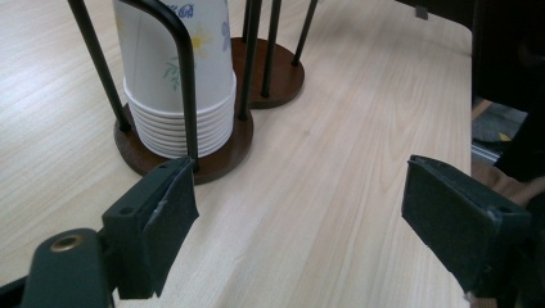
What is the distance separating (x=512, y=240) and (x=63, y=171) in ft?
0.785

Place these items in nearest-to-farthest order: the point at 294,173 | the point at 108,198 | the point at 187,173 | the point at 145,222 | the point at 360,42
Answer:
1. the point at 145,222
2. the point at 187,173
3. the point at 108,198
4. the point at 294,173
5. the point at 360,42

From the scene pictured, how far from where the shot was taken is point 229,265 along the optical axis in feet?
0.566

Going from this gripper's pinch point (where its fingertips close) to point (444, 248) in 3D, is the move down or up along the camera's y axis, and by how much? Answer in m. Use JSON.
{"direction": "down", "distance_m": 0.019}

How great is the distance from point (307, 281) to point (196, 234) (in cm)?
7.7

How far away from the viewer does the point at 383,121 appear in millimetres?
280

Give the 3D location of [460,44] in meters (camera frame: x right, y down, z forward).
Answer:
(0.285, -0.167, 0.419)

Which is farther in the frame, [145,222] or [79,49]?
[79,49]

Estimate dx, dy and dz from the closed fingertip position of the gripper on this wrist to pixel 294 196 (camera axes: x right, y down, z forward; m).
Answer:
(0.007, 0.025, 0.097)

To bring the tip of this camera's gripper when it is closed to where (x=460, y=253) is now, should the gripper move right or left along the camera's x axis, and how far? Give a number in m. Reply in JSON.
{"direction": "right", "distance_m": 0.039}

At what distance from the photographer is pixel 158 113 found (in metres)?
0.166

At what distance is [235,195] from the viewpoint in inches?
7.99

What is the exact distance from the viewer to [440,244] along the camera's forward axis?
79 millimetres

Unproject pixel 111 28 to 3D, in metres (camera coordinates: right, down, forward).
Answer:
(-0.178, -0.139, 0.305)

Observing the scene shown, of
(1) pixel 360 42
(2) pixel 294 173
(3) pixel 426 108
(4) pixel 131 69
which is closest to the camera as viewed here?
(4) pixel 131 69

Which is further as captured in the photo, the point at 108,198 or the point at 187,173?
the point at 108,198

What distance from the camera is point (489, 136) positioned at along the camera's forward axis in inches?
54.28

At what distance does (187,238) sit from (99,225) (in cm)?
5.5

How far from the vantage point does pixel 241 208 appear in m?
0.197

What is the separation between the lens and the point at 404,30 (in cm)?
42.0

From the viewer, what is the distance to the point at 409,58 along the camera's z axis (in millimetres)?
368

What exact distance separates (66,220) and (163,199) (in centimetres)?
14.2

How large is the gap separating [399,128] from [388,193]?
0.082 m

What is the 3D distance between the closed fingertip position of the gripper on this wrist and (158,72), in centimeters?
9.3

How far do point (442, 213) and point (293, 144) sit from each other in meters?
0.170

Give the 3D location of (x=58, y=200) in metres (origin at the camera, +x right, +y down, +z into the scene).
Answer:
(-0.139, 0.030, 0.180)

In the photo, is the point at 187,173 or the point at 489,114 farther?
the point at 489,114
